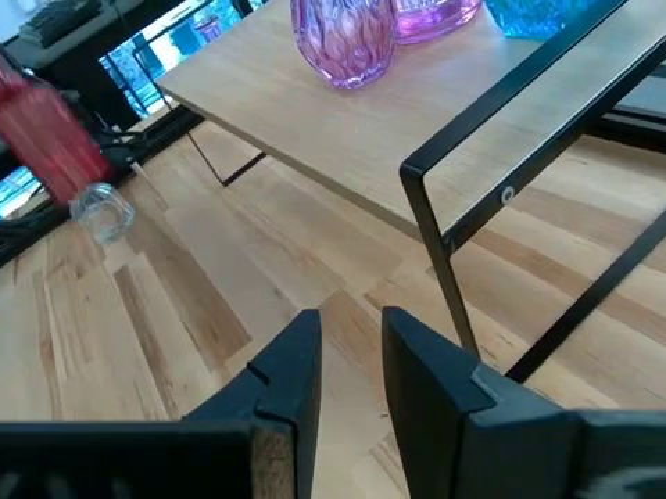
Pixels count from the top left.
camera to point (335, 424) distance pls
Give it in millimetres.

Close to 294 millimetres.

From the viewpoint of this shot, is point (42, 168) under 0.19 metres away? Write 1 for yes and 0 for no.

0

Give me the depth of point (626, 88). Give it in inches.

About 7.8 inches from the camera.

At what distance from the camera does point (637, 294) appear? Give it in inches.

The camera is 11.1 inches from point (637, 294).

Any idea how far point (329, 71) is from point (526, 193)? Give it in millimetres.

About 196 millimetres, straight-line.

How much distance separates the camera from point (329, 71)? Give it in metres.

Looks like 0.266 metres.

